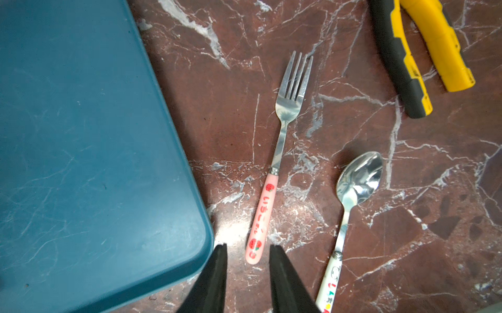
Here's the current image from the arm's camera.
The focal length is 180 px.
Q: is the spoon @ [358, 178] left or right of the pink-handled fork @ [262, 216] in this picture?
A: right
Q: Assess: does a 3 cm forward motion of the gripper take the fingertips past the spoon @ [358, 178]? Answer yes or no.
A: no
